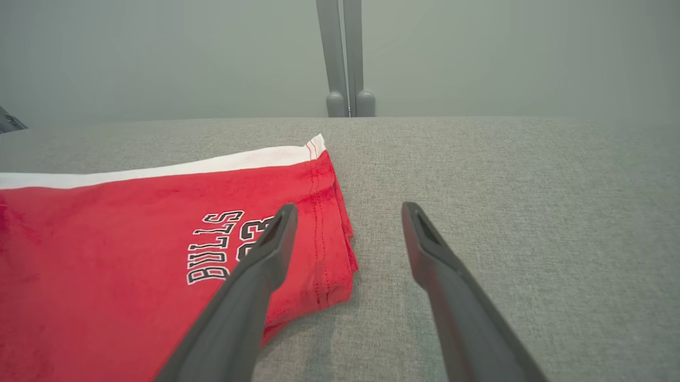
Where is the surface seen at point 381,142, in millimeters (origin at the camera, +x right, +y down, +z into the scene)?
(41, -47, 261)

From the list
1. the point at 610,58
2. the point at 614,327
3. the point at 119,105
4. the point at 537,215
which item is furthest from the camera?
the point at 119,105

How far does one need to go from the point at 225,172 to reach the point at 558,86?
2.090ft

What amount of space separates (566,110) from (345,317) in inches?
26.04

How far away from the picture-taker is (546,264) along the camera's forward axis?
16.1cm

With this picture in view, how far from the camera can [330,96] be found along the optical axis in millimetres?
577

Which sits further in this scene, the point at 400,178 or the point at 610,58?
the point at 610,58

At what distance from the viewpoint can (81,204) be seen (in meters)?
0.19

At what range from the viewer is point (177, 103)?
63.3 cm

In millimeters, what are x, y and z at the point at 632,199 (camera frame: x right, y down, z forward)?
(223, 7, 189)

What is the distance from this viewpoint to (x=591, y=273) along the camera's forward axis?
0.512 ft

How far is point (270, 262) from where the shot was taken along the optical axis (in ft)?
0.27

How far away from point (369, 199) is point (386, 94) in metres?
0.43

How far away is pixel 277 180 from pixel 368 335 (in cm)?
13.2

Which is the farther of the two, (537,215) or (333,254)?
(537,215)

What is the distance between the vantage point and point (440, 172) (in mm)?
223

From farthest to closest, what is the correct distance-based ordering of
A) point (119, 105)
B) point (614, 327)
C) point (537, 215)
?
1. point (119, 105)
2. point (537, 215)
3. point (614, 327)

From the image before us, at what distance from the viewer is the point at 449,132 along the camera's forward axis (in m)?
0.27

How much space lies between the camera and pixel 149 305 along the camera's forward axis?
145 mm

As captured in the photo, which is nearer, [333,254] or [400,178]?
[333,254]

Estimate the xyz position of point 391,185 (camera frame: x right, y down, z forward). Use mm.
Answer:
(42, -4, 215)

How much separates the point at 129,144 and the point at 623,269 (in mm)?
456

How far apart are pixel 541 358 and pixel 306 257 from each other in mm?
135
